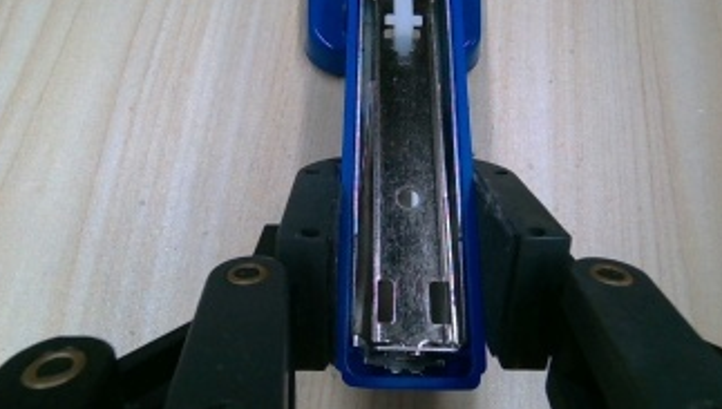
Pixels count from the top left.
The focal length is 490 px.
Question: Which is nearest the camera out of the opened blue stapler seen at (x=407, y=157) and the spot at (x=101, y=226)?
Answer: The opened blue stapler seen at (x=407, y=157).

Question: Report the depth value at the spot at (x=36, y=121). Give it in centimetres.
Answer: 13.4 centimetres.

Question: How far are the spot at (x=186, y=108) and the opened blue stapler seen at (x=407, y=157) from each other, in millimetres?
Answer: 74 millimetres.

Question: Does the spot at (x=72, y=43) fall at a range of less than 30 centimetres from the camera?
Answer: Yes.

